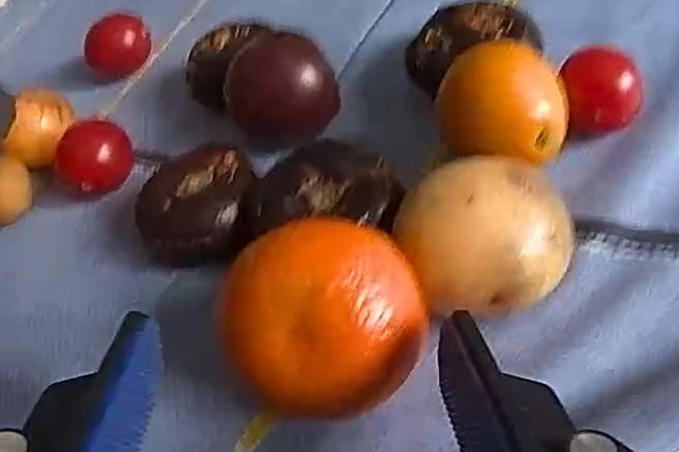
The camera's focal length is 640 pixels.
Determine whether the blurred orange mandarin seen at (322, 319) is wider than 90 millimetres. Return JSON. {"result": false}
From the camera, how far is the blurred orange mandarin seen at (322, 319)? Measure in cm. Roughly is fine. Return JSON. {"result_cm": 12}
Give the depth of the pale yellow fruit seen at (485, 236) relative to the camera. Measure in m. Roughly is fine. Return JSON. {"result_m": 0.14}
